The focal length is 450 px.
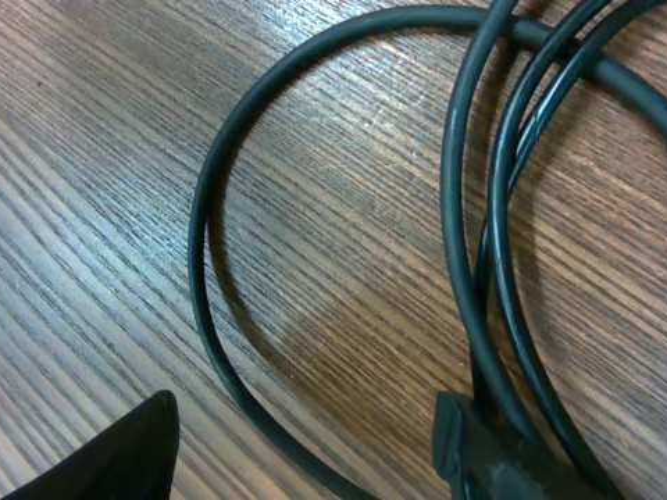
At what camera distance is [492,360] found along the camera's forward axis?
88 mm

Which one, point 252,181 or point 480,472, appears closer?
point 480,472

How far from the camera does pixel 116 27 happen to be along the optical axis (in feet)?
0.389

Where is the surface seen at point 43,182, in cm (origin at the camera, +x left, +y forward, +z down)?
(8.9, 13.4, -2.1)

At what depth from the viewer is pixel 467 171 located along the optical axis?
0.093 m

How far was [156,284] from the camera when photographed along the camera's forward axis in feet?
0.403

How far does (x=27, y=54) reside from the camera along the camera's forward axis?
13.1cm

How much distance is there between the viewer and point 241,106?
10.7cm

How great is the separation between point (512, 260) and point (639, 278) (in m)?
0.022

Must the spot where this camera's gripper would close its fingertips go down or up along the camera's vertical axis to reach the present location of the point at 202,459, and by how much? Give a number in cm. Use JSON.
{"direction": "down", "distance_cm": 2.4}

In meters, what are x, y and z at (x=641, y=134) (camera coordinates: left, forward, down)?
(-0.055, 0.082, -0.021)

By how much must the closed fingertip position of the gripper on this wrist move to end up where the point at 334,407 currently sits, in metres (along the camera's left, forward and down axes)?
(-0.004, 0.013, 0.003)

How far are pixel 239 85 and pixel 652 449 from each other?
0.115 metres

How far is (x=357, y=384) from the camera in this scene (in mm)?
106

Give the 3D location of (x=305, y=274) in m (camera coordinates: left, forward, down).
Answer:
(0.007, 0.107, 0.006)

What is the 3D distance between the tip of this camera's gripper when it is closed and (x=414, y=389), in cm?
2.4

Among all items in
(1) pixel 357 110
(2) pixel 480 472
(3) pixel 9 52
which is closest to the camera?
(2) pixel 480 472

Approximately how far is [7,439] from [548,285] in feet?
0.592

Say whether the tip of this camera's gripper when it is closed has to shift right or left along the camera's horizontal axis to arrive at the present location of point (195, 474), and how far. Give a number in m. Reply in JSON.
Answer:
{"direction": "left", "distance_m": 0.035}

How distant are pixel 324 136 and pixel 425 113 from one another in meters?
0.023

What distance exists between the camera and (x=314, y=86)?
10.2 centimetres

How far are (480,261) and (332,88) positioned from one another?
49 mm

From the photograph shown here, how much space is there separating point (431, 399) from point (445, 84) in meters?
0.067

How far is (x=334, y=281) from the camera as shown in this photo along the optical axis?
10.5 cm

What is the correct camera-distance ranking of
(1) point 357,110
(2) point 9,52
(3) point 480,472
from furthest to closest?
(2) point 9,52
(1) point 357,110
(3) point 480,472

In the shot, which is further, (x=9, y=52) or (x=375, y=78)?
(x=9, y=52)
